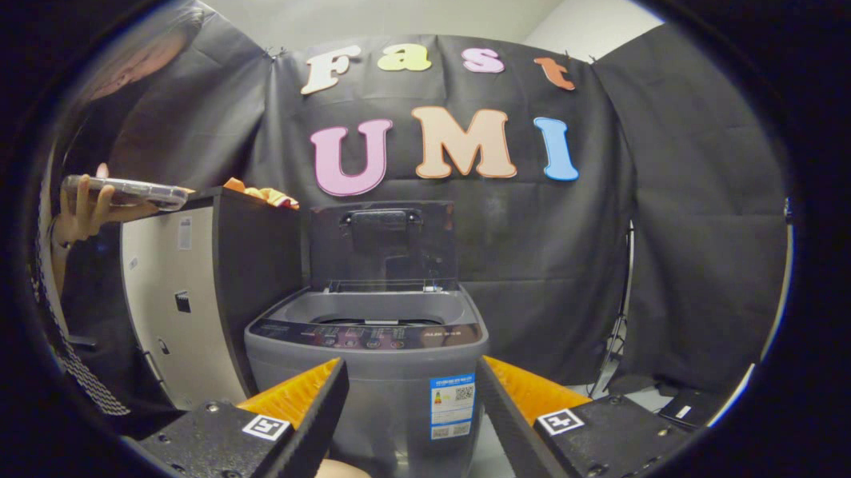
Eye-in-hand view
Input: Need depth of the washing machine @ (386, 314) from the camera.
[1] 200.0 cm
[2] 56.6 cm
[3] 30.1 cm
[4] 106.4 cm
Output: [2]
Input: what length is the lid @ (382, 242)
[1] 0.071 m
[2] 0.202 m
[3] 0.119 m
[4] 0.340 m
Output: [4]
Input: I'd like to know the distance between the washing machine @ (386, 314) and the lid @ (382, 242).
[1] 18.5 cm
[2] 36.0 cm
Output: [1]
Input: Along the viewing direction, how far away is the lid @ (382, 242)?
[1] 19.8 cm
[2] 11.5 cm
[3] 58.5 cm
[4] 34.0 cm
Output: [3]
